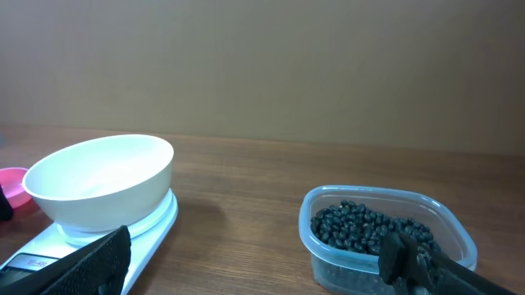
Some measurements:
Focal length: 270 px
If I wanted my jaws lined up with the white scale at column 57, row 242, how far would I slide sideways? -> 0.243 metres left
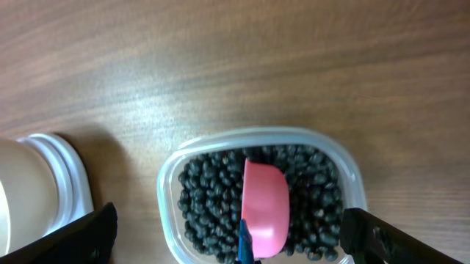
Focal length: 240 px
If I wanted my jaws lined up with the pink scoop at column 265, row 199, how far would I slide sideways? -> 0.022 metres right
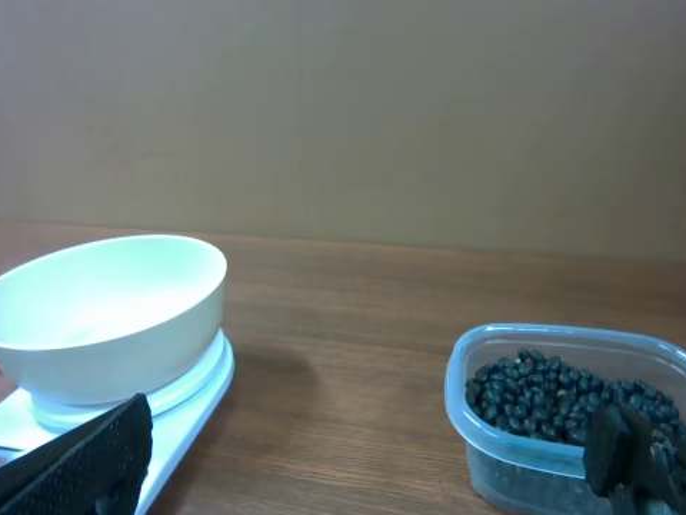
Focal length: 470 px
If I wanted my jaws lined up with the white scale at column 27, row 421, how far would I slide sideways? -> 0.242 metres left
